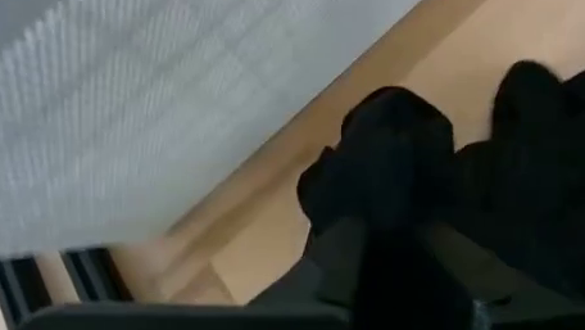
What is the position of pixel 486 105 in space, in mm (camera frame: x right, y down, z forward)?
(126, -38, 257)

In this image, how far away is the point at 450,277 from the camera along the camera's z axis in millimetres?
65

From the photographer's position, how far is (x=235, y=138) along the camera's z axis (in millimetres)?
243

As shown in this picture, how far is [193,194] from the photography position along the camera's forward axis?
275 mm

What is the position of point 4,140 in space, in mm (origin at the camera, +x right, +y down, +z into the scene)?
(-90, -8, 139)

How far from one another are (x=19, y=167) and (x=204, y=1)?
86 millimetres

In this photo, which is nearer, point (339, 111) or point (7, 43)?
point (7, 43)

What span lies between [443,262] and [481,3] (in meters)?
0.271

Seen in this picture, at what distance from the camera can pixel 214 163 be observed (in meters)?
0.253

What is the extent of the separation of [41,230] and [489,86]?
260 millimetres

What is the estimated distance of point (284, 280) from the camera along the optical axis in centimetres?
6.8

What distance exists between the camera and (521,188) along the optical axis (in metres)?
0.224

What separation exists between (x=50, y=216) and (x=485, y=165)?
224mm

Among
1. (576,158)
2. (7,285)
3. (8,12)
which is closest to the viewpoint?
(8,12)

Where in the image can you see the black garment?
(389,170)

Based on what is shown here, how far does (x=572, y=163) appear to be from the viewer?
220mm

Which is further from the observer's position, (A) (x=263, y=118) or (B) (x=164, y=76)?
(A) (x=263, y=118)

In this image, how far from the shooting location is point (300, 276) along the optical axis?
0.225ft
